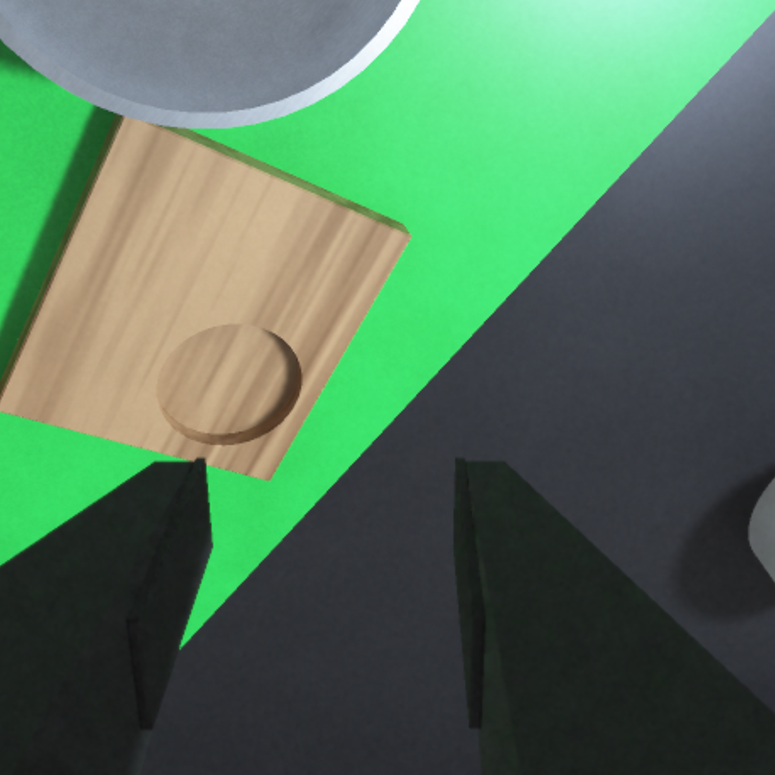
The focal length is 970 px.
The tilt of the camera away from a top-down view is 38°.
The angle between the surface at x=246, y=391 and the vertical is 90°.
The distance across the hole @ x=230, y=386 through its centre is 4 cm.
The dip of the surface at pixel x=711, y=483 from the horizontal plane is 0°.
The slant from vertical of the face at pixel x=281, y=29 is 39°.
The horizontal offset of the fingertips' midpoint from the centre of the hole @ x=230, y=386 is 5 cm.
